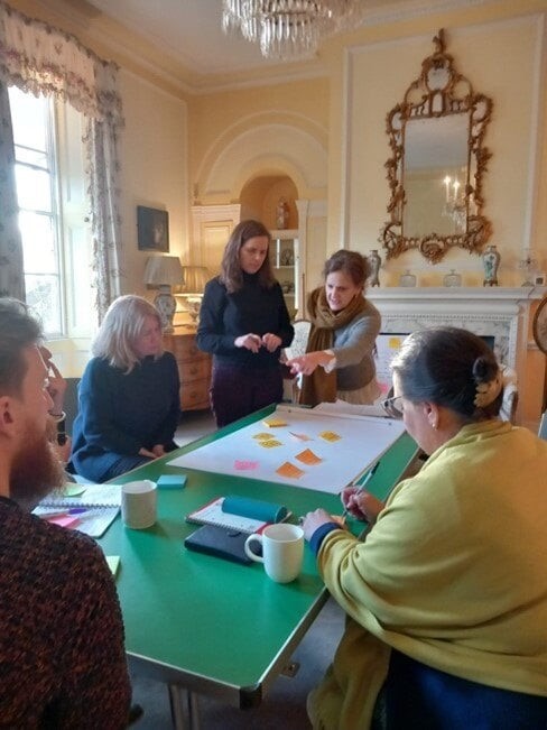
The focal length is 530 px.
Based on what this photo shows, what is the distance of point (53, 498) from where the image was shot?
131 centimetres

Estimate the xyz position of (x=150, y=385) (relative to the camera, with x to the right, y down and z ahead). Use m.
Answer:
(-0.48, 0.08, 2.05)

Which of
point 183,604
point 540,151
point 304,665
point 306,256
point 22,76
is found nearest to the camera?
point 183,604

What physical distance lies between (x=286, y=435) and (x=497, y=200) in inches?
127

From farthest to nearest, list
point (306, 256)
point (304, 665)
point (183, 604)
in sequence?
1. point (306, 256)
2. point (304, 665)
3. point (183, 604)

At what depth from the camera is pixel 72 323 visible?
428 cm

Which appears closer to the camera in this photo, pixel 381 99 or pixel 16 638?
pixel 16 638

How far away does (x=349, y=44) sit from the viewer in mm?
4340

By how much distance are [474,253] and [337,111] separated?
5.49ft

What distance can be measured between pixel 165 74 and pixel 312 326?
374 cm

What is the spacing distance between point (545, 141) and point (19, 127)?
3.85 meters

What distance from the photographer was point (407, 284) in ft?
14.5

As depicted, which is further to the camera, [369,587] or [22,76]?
[22,76]

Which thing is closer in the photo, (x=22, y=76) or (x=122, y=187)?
(x=22, y=76)

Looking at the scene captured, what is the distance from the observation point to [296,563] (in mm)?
981

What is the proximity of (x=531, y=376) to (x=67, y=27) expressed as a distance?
14.4 feet

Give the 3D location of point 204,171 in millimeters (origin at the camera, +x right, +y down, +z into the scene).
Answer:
(-711, -1999, 5422)

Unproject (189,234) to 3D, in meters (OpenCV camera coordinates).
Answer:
(-0.88, -1.37, 5.53)

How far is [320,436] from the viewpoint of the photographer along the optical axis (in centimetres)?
185

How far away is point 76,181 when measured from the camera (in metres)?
4.12

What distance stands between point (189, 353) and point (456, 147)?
111 inches

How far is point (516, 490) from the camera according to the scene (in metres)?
0.89

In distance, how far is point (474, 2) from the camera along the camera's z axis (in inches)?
153
